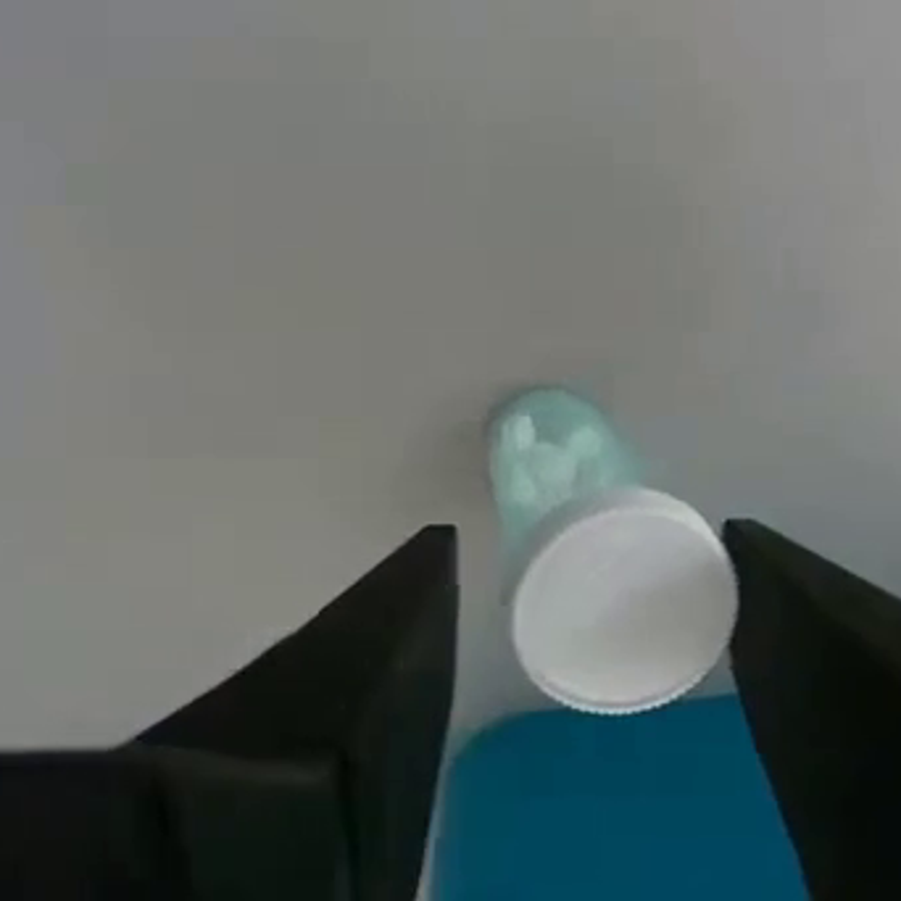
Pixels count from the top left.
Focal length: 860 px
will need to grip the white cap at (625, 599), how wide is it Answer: roughly 2.3 cm
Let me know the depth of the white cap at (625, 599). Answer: 8.8 cm.
